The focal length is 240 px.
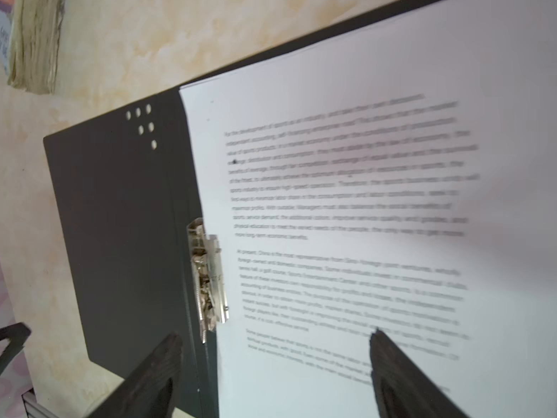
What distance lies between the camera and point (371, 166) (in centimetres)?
14.0

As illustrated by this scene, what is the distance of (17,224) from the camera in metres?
0.408

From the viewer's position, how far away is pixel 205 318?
0.218 meters

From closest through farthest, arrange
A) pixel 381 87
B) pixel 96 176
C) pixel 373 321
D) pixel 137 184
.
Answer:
pixel 381 87
pixel 373 321
pixel 137 184
pixel 96 176

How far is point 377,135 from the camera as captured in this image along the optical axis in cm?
13.7

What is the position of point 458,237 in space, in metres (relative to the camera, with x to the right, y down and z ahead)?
(0.094, 0.014, 0.127)

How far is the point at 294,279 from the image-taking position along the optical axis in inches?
6.75

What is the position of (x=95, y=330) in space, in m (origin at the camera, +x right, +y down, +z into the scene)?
(-0.259, 0.160, 0.331)

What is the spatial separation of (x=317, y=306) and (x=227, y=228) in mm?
87

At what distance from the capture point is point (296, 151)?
15.7cm

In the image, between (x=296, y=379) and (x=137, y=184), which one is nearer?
(x=296, y=379)

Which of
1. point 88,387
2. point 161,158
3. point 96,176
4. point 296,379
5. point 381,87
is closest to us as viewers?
point 381,87

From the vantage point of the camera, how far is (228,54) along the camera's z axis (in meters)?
0.171

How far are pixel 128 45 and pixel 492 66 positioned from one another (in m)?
0.270

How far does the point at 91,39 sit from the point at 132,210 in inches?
6.63

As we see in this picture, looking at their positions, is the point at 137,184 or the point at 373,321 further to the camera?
the point at 137,184

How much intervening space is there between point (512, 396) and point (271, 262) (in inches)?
5.82

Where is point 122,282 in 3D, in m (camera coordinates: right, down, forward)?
(-0.185, 0.082, 0.278)

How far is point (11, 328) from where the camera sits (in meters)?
0.234

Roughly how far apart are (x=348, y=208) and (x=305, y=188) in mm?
30

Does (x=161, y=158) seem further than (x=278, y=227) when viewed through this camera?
Yes

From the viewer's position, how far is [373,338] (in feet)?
0.299

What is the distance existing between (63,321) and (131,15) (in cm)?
43.3
